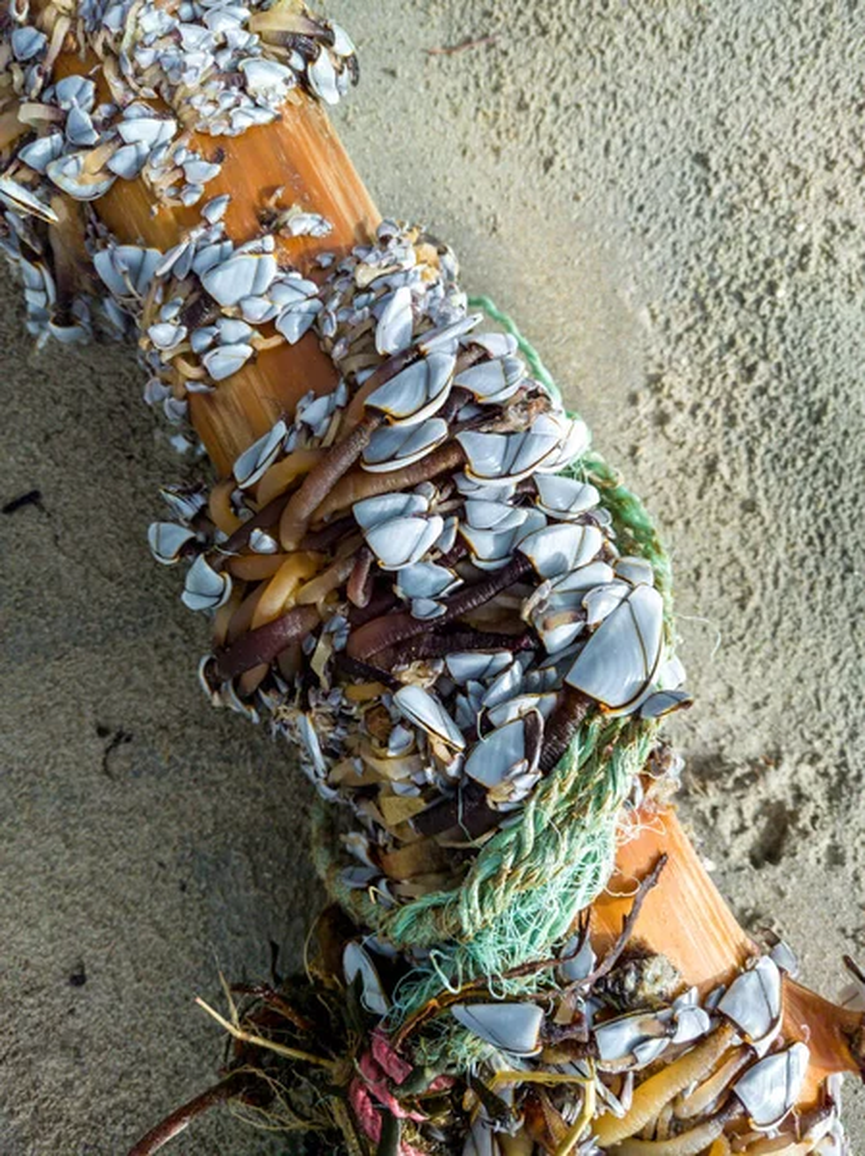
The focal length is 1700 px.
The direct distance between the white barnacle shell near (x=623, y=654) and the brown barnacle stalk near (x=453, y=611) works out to 55 mm.
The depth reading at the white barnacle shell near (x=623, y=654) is 512 mm.
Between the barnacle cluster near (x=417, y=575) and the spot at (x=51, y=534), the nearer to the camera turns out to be the barnacle cluster near (x=417, y=575).
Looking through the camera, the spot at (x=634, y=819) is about 554 mm away.
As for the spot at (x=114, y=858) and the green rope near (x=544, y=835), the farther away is the spot at (x=114, y=858).
